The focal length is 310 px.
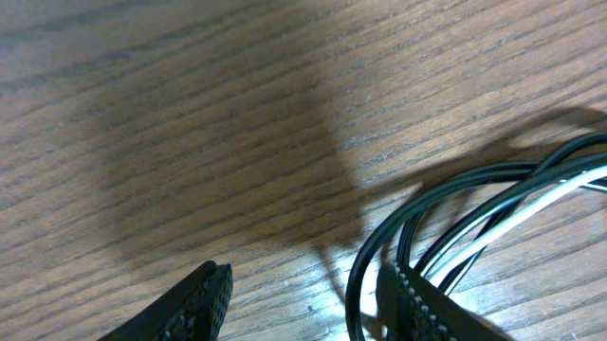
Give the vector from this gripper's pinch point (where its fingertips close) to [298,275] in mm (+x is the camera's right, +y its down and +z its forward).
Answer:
(-2, 5, 19)

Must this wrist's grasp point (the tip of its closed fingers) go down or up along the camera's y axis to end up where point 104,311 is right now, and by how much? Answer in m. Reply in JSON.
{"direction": "down", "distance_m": 0.018}

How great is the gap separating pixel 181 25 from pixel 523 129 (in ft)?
0.41

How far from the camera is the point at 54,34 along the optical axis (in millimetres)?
98

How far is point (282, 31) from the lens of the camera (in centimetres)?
10.1

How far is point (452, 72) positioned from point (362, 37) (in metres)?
0.03

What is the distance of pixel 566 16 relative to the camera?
106mm

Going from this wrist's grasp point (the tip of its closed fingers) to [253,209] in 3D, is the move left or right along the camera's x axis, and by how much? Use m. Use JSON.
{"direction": "left", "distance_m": 0.017}

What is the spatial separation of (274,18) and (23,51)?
8.1cm

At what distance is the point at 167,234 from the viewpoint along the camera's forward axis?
10.9cm

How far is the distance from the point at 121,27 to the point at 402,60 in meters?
0.09

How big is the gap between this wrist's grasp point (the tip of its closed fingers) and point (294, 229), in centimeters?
2.1

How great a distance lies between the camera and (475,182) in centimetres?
10.9

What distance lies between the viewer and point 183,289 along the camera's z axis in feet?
0.24

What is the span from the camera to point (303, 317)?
4.58 inches

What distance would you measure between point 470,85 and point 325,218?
0.227 feet

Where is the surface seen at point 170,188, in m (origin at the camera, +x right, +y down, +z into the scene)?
(-0.047, 0.006, 0.107)

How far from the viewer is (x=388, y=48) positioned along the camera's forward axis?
0.10 meters

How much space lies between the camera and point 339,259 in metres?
0.11

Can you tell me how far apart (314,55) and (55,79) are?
0.09m

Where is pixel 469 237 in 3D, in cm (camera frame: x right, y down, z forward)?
(6.1, 2.5, 11.5)

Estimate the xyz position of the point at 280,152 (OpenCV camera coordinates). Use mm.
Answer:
(-9, -6, 107)
